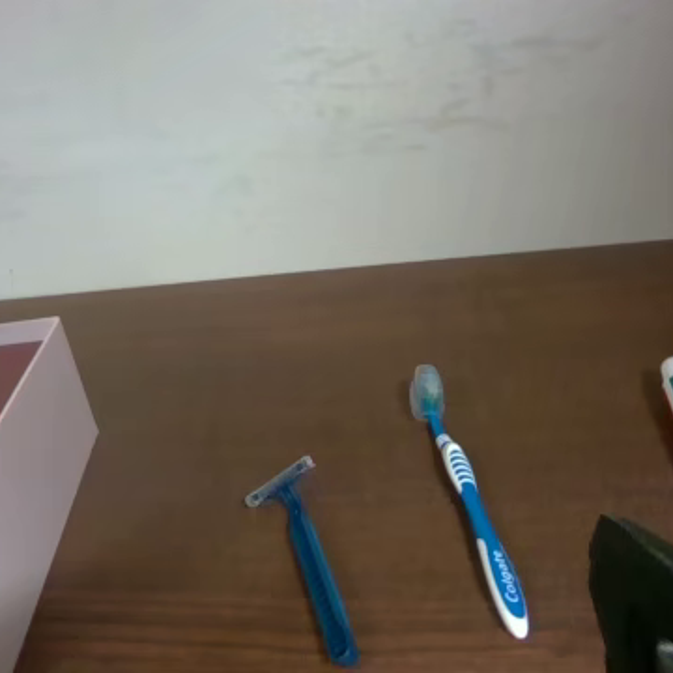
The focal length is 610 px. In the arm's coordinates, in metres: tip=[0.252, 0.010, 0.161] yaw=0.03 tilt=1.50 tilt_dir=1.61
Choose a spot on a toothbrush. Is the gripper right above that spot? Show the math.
Toothbrush: at (427, 399)
Going straight down, the gripper lands: below the image
Gap right in the image ≈ 0.082 m
Gap up in the image ≈ 0.253 m
Image right, in the arm's axes = (cos(yaw), sin(yaw)) = (cos(0.03), sin(0.03)) = (1.000, 0.030)
Image up, in the arm's axes = (-sin(yaw), cos(yaw)) = (-0.030, 1.000)
Move = gap right · image right + gap up · image up = 0.082 · (1.000, 0.030) + 0.253 · (-0.030, 1.000) = (0.074, 0.255) m
Target = tip + move = (0.252, 0.010) + (0.074, 0.255) = (0.326, 0.265) m
Distance to move = √(0.074² + 0.255²) = 0.266 m
Lined up (within 0.02 m)? 0.266 ≥ 0.02, so no
